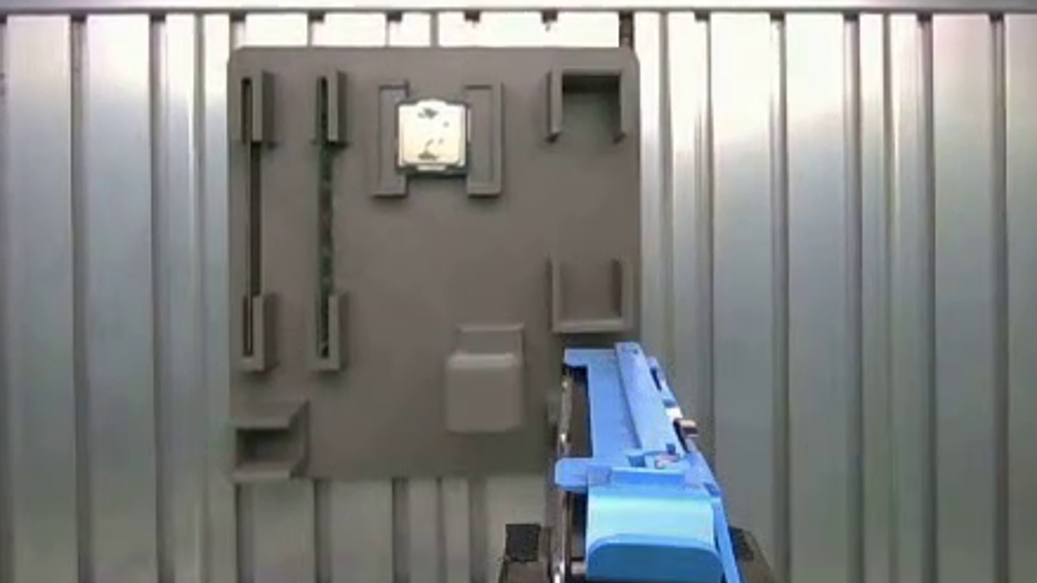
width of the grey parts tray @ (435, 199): 7.9 in
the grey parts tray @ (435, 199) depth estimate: 18.4 in
